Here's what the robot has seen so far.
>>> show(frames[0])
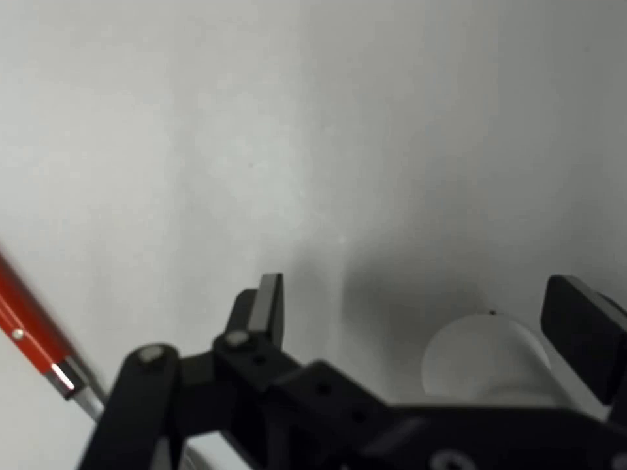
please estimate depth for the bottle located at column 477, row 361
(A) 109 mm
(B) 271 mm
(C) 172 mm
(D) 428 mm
(C)
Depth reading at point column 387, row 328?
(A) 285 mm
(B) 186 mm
(B)
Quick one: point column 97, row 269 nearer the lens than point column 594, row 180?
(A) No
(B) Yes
(A)
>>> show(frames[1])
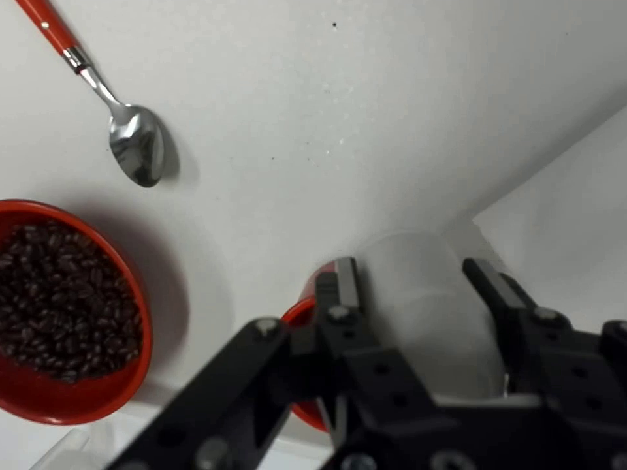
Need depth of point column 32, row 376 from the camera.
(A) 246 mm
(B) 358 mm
(B)
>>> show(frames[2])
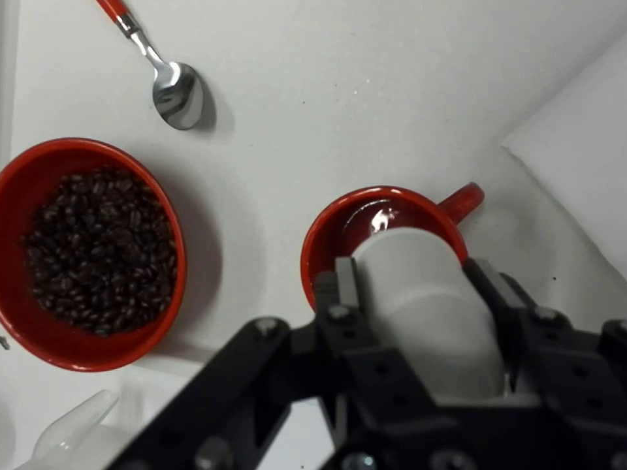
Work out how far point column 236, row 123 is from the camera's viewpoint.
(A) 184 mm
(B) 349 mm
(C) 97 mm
(B)
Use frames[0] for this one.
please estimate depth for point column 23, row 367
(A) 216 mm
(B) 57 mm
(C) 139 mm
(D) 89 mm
(A)
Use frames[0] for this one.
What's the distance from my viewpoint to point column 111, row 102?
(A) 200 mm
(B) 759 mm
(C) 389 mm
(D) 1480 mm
(A)
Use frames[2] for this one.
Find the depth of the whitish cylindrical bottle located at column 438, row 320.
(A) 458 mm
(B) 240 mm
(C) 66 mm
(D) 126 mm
(D)
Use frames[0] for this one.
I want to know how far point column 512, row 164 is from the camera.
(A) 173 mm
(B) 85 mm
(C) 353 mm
(A)
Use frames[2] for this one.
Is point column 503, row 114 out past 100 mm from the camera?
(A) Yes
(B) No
(A)
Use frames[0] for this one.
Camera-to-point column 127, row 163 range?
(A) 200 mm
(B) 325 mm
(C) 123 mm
(A)
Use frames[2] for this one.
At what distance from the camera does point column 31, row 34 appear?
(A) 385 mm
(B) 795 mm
(A)
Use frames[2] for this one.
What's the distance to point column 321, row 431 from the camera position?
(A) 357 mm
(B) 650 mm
(A)
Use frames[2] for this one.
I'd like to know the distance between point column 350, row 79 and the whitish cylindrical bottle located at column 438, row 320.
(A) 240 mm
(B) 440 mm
(A)
